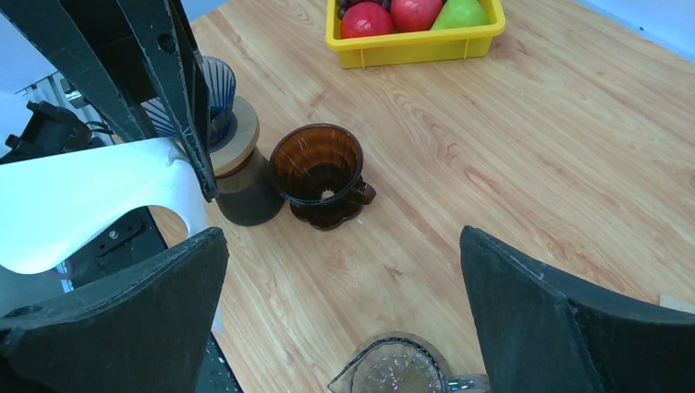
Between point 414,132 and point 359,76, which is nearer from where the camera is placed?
point 414,132

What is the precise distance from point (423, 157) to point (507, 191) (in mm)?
111

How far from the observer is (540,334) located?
8.9 cm

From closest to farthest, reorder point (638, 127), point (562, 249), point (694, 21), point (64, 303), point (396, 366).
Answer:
1. point (64, 303)
2. point (396, 366)
3. point (562, 249)
4. point (638, 127)
5. point (694, 21)

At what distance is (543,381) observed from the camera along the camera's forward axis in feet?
0.29

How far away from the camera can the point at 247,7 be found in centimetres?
71.4

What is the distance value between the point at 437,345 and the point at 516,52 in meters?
0.43

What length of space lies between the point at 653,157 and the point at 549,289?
512 millimetres

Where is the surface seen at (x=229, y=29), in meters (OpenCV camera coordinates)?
(-0.208, -0.294, 0.690)

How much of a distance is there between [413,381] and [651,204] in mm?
351

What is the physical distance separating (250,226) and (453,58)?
0.38m

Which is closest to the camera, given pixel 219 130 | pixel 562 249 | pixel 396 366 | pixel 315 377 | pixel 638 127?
pixel 396 366

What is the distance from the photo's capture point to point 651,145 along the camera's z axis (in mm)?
483

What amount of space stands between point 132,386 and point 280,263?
39.1cm

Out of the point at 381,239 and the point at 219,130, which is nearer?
the point at 219,130

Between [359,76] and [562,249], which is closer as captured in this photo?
[562,249]

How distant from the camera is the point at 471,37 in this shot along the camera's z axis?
53.4 cm

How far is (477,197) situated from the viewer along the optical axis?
480 mm

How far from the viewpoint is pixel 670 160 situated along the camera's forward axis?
471mm

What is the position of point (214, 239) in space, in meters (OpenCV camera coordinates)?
(-0.045, 0.015, 0.136)

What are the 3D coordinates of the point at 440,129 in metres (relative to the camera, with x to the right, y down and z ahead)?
(0.125, -0.090, 0.534)

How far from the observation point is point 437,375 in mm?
312

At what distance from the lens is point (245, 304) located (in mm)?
454
